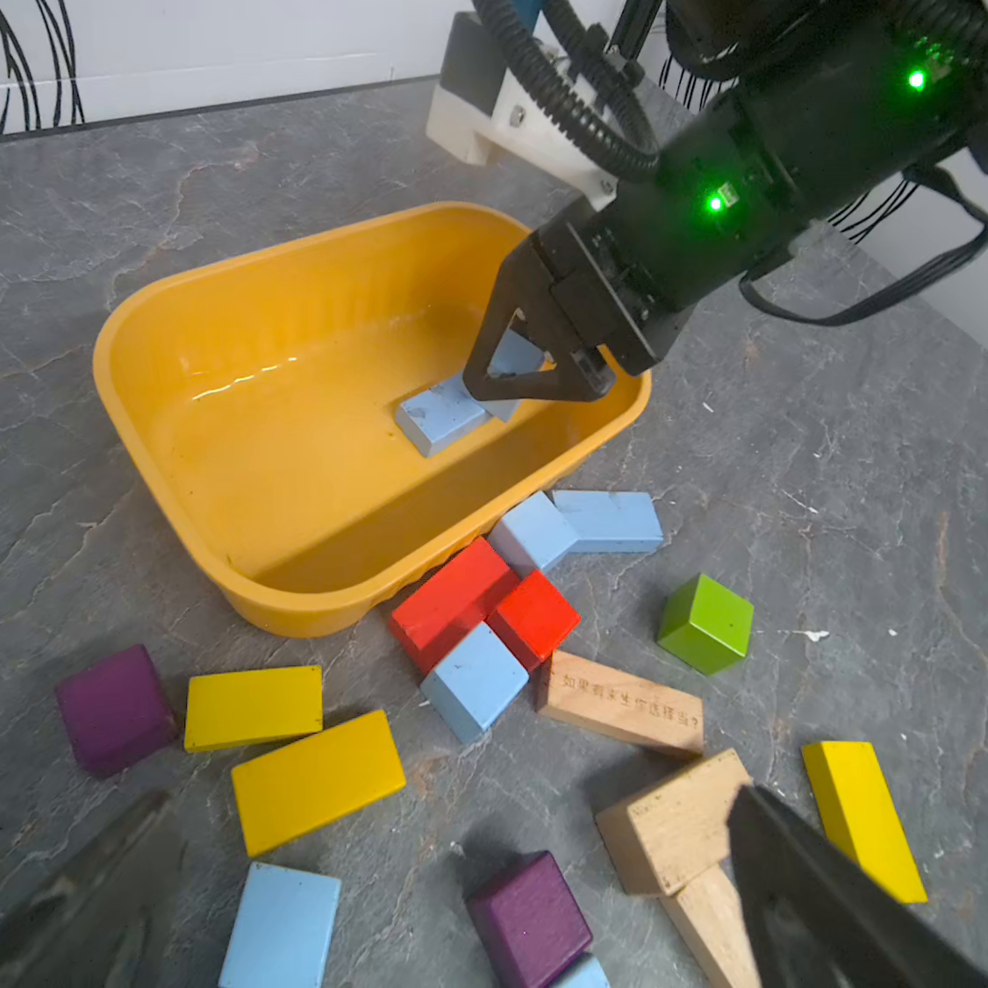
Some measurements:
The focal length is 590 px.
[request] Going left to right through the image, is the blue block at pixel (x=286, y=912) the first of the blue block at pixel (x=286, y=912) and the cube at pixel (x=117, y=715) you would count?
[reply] no
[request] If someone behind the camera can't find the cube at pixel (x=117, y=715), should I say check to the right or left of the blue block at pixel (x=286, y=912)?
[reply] left
